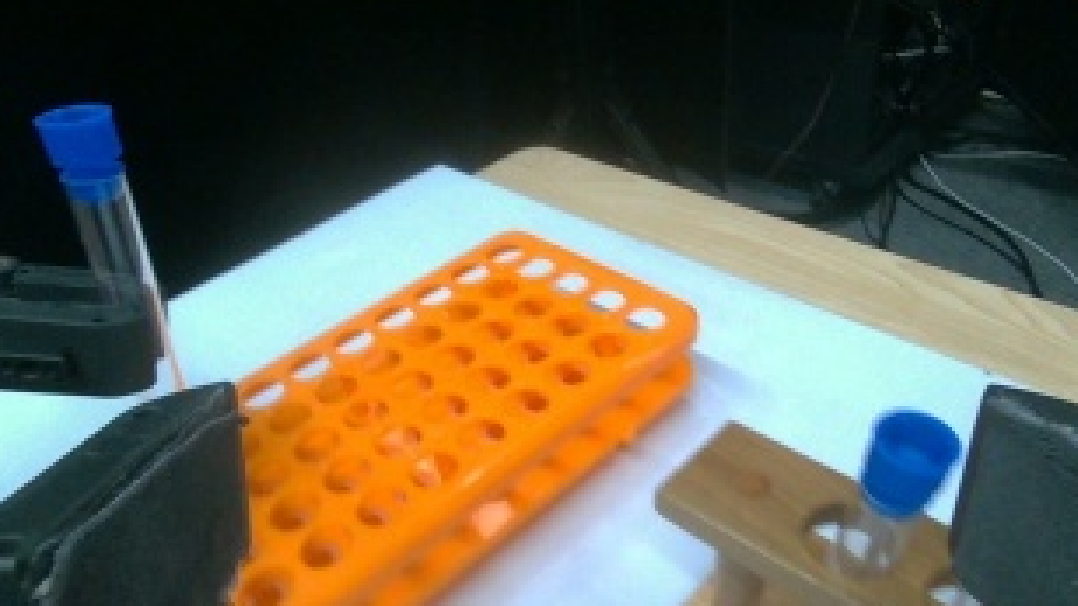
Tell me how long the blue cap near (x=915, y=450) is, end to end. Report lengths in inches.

Best guess, 0.8 inches.

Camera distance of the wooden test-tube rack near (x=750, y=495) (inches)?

Approximately 7.6 inches.

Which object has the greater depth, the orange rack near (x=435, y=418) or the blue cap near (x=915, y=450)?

Farther: the orange rack

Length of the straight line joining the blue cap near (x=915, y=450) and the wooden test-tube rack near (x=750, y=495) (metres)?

The distance is about 0.049 metres.

